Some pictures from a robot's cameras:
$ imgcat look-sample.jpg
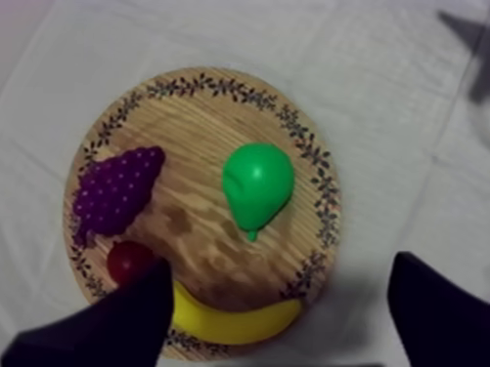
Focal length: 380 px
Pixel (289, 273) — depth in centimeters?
37.4
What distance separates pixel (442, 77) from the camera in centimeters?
38.4
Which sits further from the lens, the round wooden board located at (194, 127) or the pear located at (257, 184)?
round wooden board
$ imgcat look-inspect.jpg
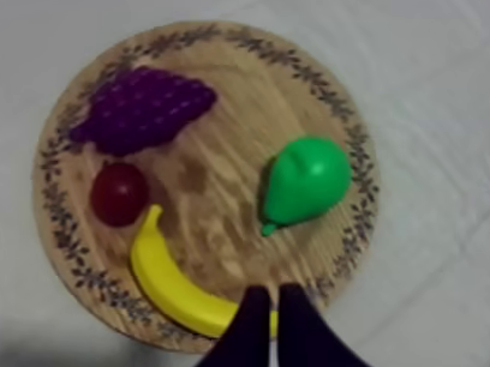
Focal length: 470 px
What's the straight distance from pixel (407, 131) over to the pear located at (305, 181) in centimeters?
16.9
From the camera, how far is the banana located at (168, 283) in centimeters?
36.1
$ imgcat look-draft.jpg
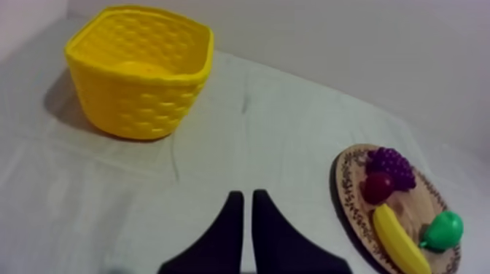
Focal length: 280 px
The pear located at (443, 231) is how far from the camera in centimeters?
37.9
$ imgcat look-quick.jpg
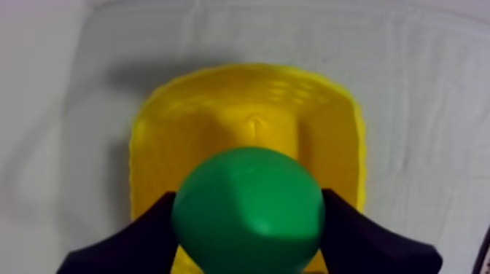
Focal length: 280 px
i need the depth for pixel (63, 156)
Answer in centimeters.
38.1
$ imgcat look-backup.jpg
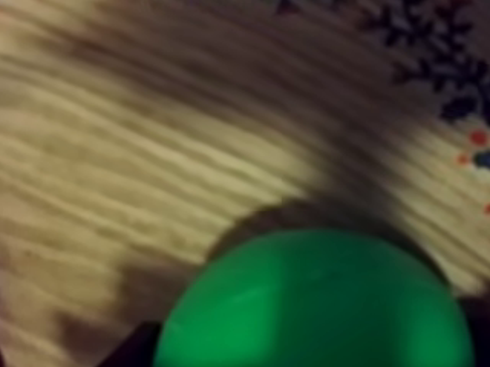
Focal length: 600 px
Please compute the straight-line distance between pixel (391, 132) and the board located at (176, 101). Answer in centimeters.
5.4
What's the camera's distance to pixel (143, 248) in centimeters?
16.7
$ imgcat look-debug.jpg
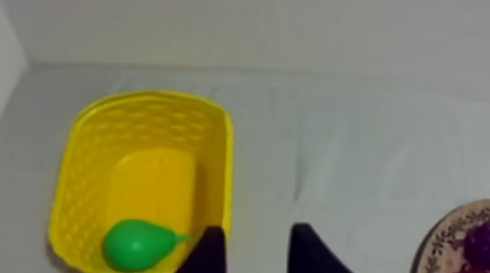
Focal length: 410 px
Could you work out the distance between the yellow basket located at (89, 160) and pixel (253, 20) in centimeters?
31.0
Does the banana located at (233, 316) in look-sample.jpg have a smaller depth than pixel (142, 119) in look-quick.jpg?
no
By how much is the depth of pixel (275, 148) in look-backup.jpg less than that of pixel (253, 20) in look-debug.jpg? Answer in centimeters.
44.5
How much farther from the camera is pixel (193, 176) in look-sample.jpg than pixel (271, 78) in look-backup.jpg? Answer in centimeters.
27.6
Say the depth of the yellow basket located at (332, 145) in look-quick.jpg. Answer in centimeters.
24.9
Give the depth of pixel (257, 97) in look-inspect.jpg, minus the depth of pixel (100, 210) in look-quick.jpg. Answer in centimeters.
9.9
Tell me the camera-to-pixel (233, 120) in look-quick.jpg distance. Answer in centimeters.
33.3
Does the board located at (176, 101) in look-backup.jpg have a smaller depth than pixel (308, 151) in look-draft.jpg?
yes
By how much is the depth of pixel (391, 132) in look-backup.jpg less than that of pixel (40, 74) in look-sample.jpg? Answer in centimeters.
35.3
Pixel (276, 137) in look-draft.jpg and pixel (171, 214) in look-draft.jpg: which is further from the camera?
pixel (276, 137) in look-draft.jpg
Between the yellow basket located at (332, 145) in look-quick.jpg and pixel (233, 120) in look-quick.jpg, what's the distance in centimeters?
13.0
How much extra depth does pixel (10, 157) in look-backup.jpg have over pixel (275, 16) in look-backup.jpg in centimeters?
3.7
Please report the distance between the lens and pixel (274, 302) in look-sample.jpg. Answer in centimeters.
37.3
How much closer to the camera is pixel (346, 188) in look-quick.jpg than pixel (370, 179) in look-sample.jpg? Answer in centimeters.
16.4
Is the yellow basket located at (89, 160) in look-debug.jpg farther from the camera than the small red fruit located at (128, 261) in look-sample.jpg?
yes
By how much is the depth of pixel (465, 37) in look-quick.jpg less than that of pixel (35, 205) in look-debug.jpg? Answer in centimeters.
22.4
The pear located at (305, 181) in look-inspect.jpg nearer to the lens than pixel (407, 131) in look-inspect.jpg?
yes
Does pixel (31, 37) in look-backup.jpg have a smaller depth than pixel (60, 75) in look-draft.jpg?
yes
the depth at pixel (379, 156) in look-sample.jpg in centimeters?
38.4
